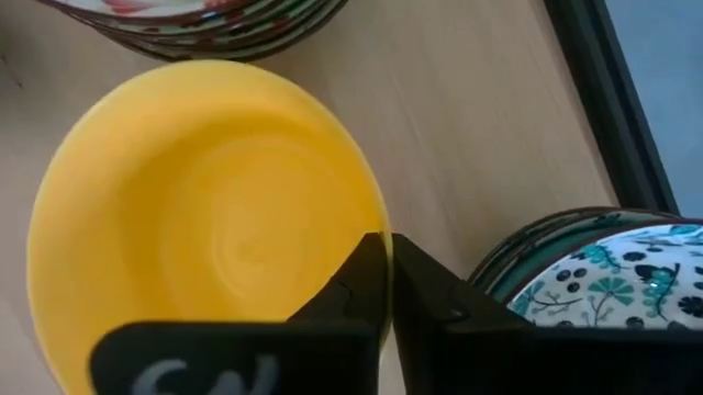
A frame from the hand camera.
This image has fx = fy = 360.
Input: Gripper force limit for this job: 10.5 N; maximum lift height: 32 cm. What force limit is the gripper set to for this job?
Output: 10.5 N
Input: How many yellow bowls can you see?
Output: One
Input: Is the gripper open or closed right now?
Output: The gripper is closed on the rim of a bowl.
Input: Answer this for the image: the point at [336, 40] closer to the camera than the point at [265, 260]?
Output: no
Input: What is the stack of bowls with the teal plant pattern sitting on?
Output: A light wooden surface
